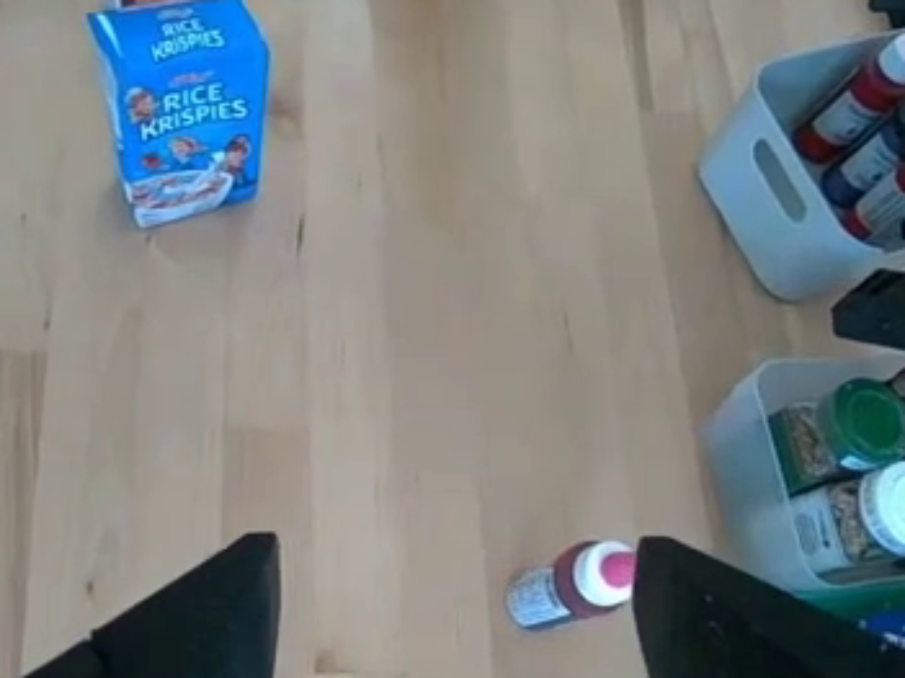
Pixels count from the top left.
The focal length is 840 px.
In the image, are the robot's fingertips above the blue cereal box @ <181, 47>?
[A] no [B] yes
A
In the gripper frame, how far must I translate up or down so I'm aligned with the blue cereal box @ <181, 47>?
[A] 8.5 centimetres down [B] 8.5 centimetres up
B
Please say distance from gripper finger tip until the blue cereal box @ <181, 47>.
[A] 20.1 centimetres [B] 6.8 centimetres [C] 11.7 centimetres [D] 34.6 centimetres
D
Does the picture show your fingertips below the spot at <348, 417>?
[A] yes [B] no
A
